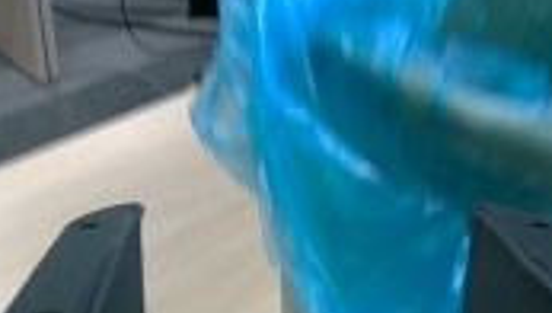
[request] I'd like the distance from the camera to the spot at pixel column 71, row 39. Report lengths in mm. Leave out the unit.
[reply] 1994
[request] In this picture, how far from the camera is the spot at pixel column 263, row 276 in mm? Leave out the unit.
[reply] 371
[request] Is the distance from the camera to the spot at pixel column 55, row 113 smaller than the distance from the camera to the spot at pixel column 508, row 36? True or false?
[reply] false
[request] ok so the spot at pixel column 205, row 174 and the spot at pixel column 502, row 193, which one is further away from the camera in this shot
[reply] spot at pixel column 205, row 174
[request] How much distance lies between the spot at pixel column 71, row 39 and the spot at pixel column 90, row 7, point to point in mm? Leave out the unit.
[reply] 203
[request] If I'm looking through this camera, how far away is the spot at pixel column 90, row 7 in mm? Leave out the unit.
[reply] 2154
